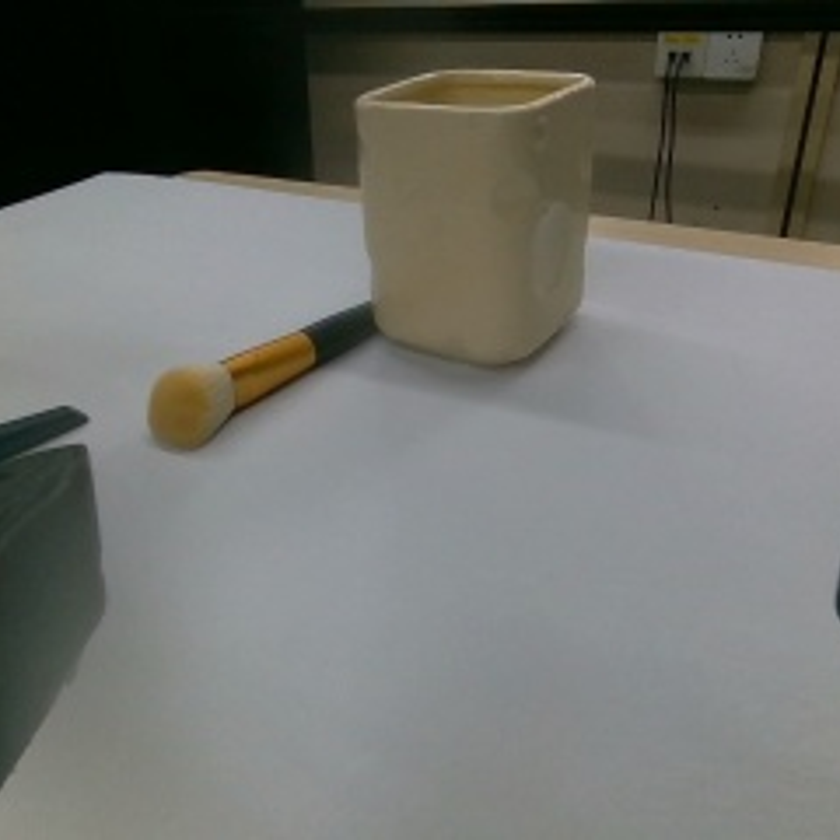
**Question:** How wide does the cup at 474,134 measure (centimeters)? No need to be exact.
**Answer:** 9 cm wide.

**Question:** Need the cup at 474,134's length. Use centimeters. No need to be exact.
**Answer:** It comes to about 13 cm.

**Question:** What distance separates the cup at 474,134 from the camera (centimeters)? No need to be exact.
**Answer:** It's 28 cm away.

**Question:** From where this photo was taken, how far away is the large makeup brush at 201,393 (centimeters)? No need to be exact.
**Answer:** Somewhere near 29 cm.

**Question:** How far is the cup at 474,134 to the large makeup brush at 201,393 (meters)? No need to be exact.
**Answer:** I get 0.14 m.

